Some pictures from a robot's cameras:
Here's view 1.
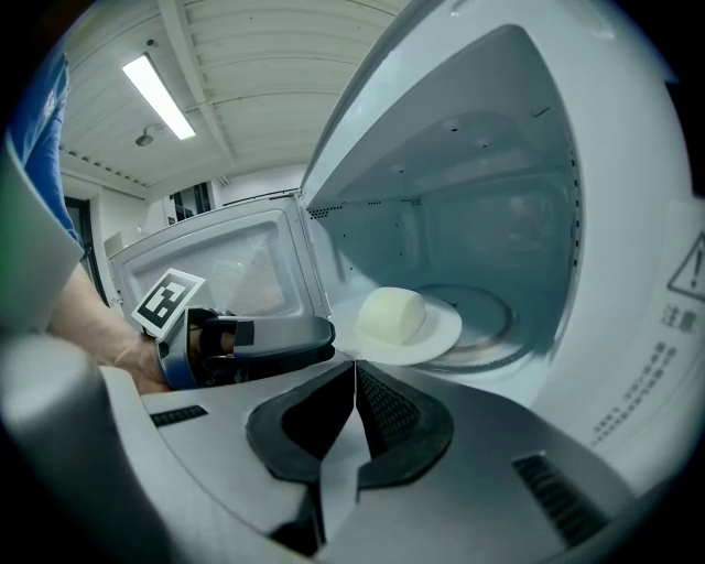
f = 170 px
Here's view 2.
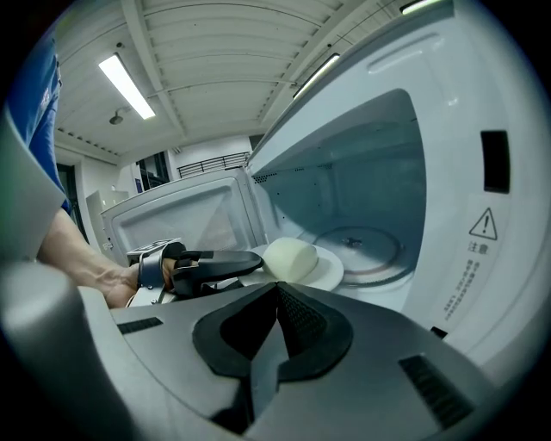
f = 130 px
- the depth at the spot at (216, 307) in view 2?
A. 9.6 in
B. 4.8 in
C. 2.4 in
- C. 2.4 in
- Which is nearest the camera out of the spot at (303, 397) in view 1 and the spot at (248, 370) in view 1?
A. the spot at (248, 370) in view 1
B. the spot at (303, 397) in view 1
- B. the spot at (303, 397) in view 1
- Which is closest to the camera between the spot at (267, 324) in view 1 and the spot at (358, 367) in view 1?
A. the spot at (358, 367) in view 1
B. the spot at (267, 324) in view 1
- A. the spot at (358, 367) in view 1
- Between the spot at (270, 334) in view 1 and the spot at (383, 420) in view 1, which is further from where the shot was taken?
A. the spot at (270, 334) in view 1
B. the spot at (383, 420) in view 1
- A. the spot at (270, 334) in view 1
